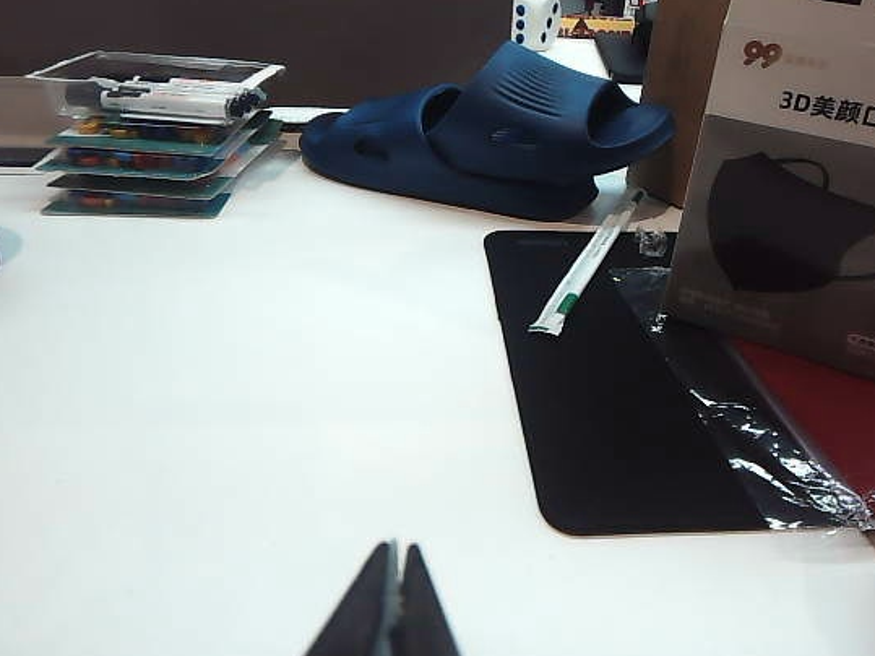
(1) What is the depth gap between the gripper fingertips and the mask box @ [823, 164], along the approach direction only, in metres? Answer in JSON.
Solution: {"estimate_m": 0.28}
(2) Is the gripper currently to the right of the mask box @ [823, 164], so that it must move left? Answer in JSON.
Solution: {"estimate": false}
